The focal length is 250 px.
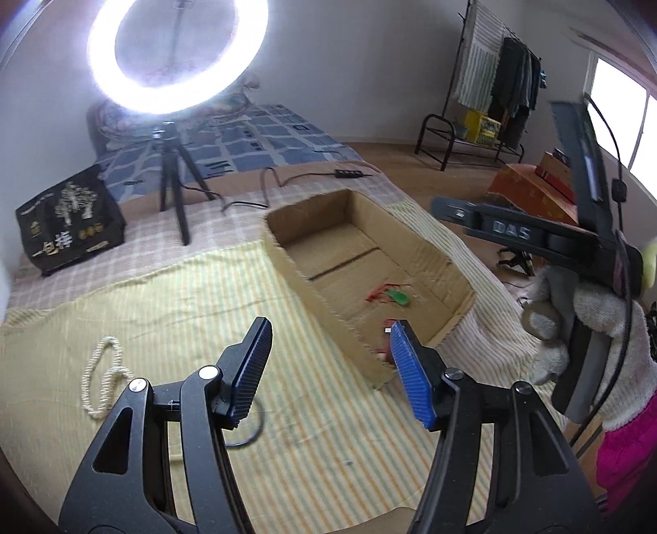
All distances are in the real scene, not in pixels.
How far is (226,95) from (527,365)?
126.2 cm

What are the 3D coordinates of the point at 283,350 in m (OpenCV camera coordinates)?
(-0.051, 0.099, 0.261)

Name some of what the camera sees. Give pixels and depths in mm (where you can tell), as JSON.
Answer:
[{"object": "pearl necklace", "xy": [103, 378]}, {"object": "tripod", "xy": [173, 177], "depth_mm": 332}, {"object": "black printed bag", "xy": [70, 222]}, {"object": "red cord", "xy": [374, 295]}, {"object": "open cardboard box", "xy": [435, 251], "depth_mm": 325}, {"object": "thin dark ring", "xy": [246, 427]}]

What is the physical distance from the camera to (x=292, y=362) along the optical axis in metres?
0.253

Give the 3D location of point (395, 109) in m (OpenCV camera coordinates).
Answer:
(0.525, -1.201, 1.719)

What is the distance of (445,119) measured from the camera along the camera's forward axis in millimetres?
1469

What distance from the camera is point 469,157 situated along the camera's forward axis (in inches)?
83.40

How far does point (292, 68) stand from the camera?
48.34 inches

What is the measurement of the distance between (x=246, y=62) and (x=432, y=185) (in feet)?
4.568

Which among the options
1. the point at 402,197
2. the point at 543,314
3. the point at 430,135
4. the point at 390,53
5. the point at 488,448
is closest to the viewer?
the point at 543,314

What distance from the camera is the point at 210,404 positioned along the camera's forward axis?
6.2cm

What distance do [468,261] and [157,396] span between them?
0.468m

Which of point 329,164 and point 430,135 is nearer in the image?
point 329,164

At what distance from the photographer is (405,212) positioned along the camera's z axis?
490 millimetres

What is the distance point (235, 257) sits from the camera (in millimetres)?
349

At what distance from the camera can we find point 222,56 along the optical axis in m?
0.243

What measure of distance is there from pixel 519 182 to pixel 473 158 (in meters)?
1.110

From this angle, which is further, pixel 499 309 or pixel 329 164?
pixel 329 164
